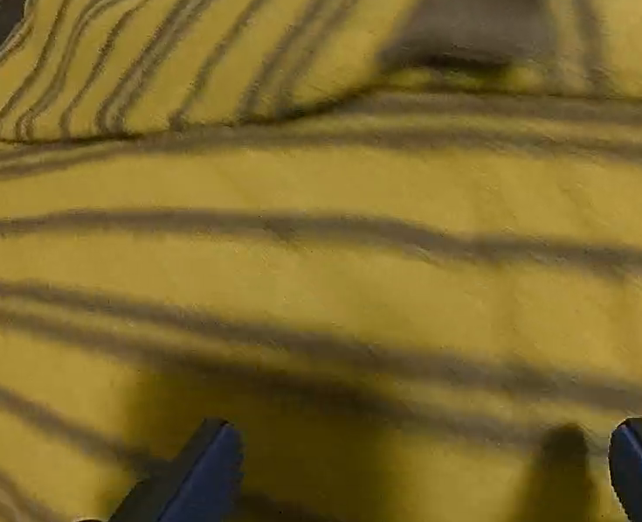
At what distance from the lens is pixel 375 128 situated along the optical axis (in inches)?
8.00

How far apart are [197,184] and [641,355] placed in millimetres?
182

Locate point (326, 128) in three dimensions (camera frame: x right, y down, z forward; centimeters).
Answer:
(0.1, -5.3, 21.3)

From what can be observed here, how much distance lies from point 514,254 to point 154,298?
140 mm

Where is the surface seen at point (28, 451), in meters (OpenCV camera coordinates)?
(-0.137, 0.083, 0.208)

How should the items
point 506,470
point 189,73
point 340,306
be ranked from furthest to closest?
point 189,73 → point 340,306 → point 506,470

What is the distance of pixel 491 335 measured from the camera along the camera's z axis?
15.7 cm

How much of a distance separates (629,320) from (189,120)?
0.199m

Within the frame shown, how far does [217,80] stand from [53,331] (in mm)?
138

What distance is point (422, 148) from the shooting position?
0.192 m

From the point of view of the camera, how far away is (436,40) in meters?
0.196

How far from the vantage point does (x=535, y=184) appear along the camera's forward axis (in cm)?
17.1

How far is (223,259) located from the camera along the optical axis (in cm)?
20.6

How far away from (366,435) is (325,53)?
0.154m

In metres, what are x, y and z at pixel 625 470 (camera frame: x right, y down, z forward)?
(0.061, 0.044, 0.092)

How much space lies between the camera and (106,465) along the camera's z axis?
18.9 cm

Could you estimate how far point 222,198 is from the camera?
0.217 m

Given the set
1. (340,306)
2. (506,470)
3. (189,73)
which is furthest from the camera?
(189,73)

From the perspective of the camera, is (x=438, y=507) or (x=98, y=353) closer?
(x=438, y=507)

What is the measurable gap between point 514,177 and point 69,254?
0.204 meters

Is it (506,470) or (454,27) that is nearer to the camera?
(506,470)

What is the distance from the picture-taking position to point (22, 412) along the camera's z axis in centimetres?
21.9
